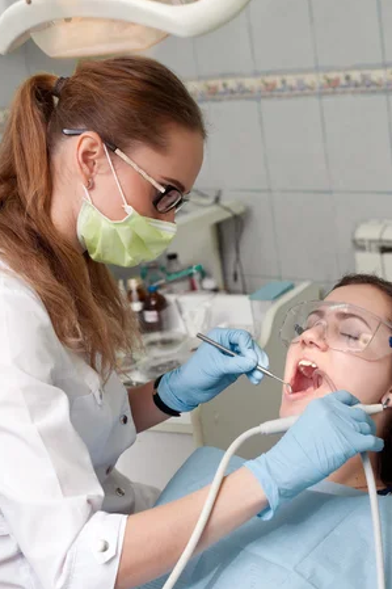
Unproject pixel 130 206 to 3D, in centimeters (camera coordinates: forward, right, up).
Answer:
(157, -11, 15)

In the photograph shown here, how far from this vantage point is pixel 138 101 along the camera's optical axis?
155 cm

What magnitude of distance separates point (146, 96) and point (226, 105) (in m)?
1.61

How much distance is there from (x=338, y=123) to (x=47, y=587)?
1925 millimetres

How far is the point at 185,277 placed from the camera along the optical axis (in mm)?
2984

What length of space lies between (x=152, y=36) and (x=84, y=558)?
891 millimetres

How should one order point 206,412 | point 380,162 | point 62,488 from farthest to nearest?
point 380,162, point 206,412, point 62,488

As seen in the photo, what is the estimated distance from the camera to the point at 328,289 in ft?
10.2

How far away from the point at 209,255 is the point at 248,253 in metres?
0.14

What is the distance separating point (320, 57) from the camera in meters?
2.85

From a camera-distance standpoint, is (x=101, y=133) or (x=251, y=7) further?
(x=251, y=7)

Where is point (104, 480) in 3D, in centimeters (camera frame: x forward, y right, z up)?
(177, -17, -35)

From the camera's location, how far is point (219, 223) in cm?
328

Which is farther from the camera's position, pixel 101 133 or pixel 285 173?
pixel 285 173

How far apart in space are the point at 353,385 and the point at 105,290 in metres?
0.52

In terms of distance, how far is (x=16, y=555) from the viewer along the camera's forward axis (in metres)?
1.59

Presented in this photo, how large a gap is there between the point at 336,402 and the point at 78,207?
21.3 inches

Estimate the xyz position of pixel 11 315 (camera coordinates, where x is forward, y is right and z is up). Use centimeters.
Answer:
(142, -28, -3)

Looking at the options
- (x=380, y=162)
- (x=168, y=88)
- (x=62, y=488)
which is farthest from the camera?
(x=380, y=162)

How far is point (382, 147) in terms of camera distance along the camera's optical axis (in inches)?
111

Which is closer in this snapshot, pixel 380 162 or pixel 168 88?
pixel 168 88

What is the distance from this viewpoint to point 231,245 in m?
3.29

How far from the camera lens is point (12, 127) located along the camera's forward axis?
162cm
